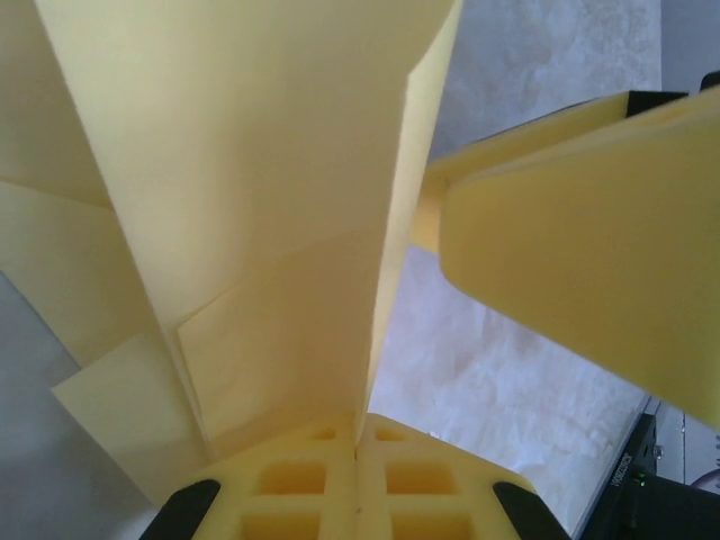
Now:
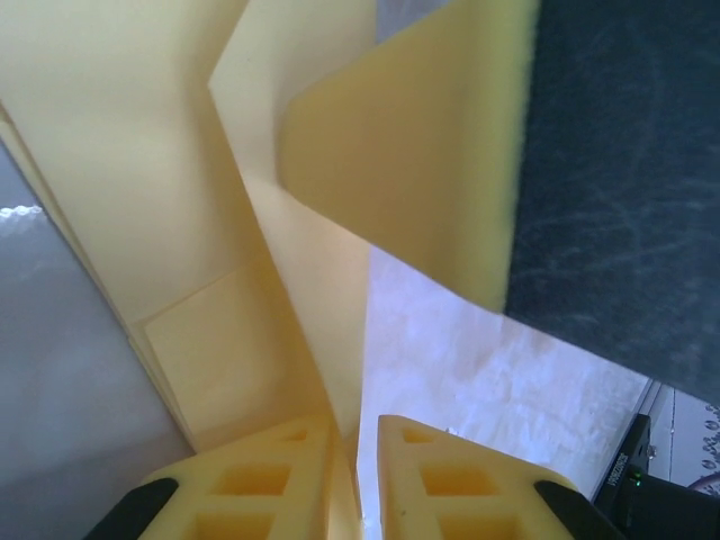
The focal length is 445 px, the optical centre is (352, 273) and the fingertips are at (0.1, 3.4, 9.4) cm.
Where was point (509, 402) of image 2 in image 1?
[494, 405]
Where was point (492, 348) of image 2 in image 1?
[472, 354]
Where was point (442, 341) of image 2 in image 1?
[419, 348]
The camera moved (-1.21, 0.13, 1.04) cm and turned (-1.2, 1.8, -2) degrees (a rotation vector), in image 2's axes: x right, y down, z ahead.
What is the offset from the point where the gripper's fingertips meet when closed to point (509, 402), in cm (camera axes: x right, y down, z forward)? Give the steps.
Match in image 1: (494, 405)
Lens distortion: small
Without the rotation = (494, 405) rotated by (1.2, -1.8, 2) degrees = (474, 398)
Parallax in x = 474 - 509 = -35 px
Pixels from centre = 474 - 352 = 122 px
Depth = (focal length * move right - pixels from centre * move ahead) / parallax = (445 * (-1.21) - 122 * 1.04) / (-35) = (-538.45 - 126.88) / (-35) = -665.33 / (-35) = 19.0 cm
Right of the camera = (x - centre x) * depth / focal length = (509 - 352) * 19.0 / 445 = 6.7 cm
Down from the camera = (y - centre y) * depth / focal length = (402 - 273) * 19.0 / 445 = 5.5 cm
Offset = (right, down, depth) - fingertips = (6.7, 5.5, 19.0) - (0.1, 3.4, 9.4) = (6.6, 2.1, 9.6) cm
If I closed now, would that point be between the fingertips? no
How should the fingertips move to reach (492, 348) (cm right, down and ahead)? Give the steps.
Match in image 1: (472, 354)
Lens distortion: small
Without the rotation = (472, 354) rotated by (1.2, -1.8, 2) degrees = (454, 348)
Parallax in x = 454 - 492 = -38 px
Pixels from centre = 454 - 352 = 102 px
Depth = (focal length * move right - pixels from centre * move ahead) / parallax = (445 * (-1.21) - 102 * 1.04) / (-38) = (-538.45 - 106.08) / (-38) = -644.53 / (-38) = 17.0 cm
Right of the camera = (x - centre x) * depth / focal length = (492 - 352) * 17.0 / 445 = 5.3 cm
Down from the camera = (y - centre y) * depth / focal length = (348 - 273) * 17.0 / 445 = 2.9 cm
Offset = (right, down, depth) - fingertips = (5.3, 2.9, 17.0) - (0.1, 3.4, 9.4) = (5.2, -0.5, 7.6) cm
If I closed now, would that point be between the fingertips? no
